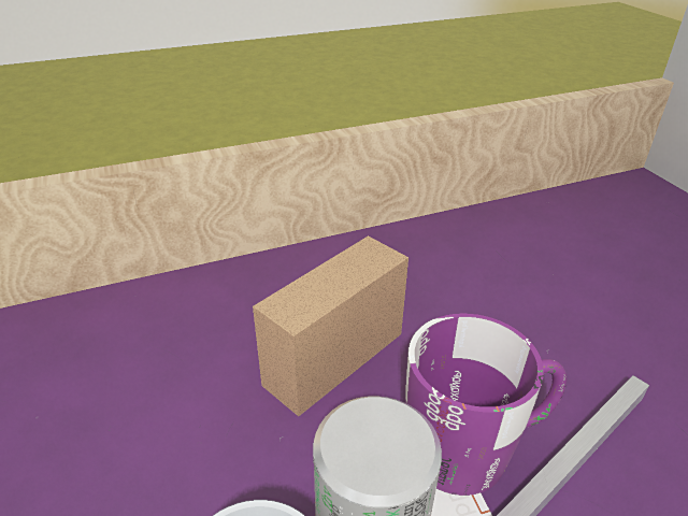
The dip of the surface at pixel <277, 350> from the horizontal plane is 90 deg.
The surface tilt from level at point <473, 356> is 87 deg.
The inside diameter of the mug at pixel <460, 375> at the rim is 3.3in.
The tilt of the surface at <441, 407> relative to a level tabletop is 90 deg.
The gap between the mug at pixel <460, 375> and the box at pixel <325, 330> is 2.7in.
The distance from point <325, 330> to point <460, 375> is 4.5in.
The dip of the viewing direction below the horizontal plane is 37 deg.
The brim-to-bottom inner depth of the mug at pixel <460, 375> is 3.9in.
